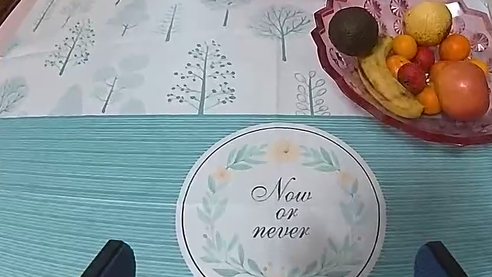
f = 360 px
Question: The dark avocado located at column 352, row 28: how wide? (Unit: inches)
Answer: It measures about 2.2 in.

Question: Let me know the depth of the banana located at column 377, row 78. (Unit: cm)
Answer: The banana located at column 377, row 78 sits about 37.8 cm away.

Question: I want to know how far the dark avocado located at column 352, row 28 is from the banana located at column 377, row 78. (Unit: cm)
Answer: Straight line: 6.2 cm.

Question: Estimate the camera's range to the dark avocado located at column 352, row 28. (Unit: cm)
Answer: It's roughly 36.0 cm from the lens.

